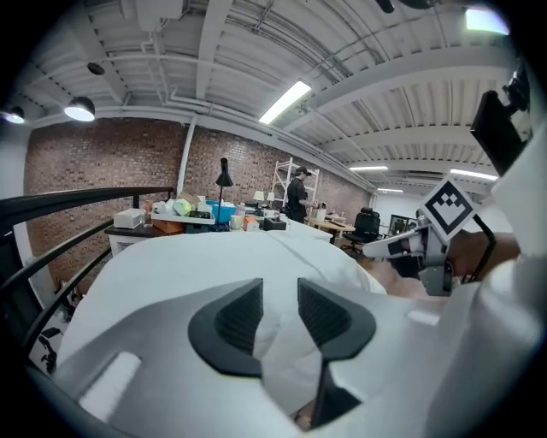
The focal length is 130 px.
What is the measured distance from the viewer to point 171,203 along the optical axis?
0.659m

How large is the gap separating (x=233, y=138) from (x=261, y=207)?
175.3cm

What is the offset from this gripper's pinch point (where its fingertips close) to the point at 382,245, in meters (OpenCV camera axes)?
(0.166, -0.005, 0.068)

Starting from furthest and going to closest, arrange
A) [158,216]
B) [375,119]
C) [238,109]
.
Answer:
[238,109], [375,119], [158,216]

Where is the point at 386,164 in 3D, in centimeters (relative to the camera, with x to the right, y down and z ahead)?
(360.9, -170.1, 335.2)

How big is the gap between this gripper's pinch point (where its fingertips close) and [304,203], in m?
1.893

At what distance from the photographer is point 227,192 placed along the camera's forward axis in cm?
281.3

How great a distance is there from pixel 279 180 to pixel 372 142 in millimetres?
2518

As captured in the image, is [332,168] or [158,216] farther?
[332,168]

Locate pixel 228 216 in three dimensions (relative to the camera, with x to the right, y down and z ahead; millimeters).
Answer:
(-430, 6, 1106)

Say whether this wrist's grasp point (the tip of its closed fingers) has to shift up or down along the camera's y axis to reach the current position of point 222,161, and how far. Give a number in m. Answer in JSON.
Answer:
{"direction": "up", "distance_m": 0.400}

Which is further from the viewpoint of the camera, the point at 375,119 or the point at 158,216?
the point at 375,119

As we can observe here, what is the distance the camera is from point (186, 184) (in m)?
2.340

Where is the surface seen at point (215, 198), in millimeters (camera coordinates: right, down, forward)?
(-1357, -403, 2694)

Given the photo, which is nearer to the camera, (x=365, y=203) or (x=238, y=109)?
(x=238, y=109)

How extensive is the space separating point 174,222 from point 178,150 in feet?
8.134

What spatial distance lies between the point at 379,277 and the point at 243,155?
3819 millimetres

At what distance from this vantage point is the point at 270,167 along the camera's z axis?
323.8cm

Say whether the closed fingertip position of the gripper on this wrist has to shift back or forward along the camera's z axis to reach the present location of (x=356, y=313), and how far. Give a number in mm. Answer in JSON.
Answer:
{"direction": "back", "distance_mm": 55}

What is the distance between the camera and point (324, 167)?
4158mm

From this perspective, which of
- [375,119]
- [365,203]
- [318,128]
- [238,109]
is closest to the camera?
[375,119]

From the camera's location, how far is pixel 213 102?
6.819 ft

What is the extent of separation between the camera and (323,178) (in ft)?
13.999

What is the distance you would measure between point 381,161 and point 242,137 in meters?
4.395

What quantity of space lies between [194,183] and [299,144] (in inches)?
108.49

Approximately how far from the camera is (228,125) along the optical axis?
2.485 m

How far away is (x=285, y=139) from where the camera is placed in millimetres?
3027
